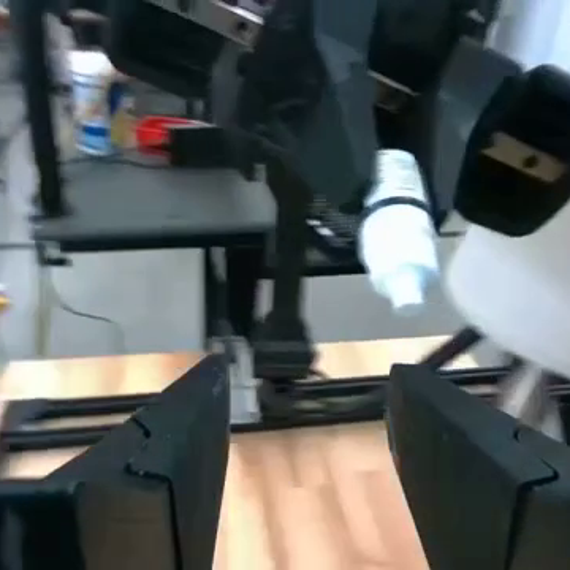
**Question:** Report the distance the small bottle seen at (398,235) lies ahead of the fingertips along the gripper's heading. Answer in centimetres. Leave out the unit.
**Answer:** 1.5

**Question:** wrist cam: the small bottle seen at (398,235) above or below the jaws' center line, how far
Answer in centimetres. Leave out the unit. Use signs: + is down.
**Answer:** -2.8

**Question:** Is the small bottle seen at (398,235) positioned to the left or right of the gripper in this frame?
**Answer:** right

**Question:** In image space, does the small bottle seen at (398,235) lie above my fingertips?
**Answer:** yes

